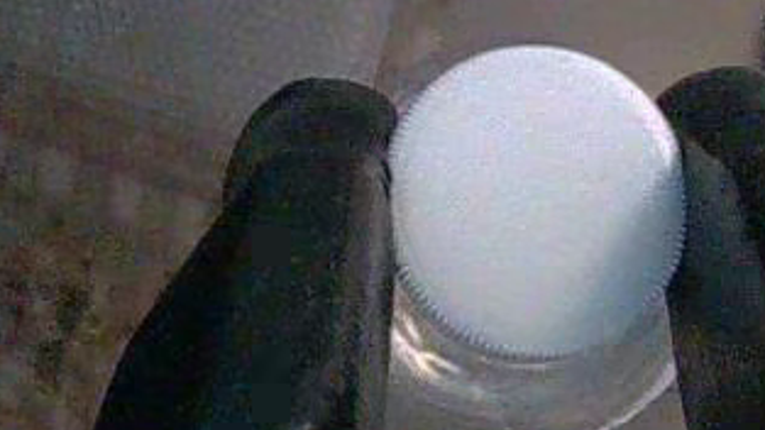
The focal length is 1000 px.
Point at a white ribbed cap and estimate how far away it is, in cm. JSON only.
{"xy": [536, 162], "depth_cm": 8.6}
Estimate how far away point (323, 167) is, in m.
0.08
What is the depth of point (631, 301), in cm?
8.5
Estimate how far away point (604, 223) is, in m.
0.09
